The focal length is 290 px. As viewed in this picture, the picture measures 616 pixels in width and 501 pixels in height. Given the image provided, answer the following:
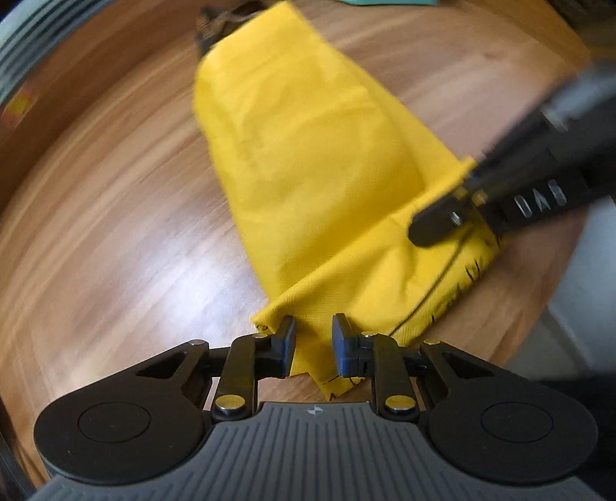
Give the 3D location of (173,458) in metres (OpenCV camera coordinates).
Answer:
(-0.030, 0.043, 0.043)

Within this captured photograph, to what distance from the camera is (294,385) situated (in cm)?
19.3

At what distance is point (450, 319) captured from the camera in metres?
0.20

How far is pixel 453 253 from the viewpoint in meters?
0.18

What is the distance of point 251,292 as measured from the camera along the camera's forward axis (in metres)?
0.22

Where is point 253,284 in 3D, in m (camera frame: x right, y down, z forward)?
(-0.050, 0.025, 0.225)

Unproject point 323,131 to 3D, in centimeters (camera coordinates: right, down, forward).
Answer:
(0.4, -8.0, 18.0)

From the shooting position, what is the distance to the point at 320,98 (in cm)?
18.0

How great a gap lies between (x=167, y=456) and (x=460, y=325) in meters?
0.21

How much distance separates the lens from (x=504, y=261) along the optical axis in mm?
214

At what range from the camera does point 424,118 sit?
0.914ft

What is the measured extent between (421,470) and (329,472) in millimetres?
20

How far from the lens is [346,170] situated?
0.18 meters

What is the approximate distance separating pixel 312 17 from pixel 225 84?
36.6 cm

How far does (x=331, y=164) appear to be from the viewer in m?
0.18
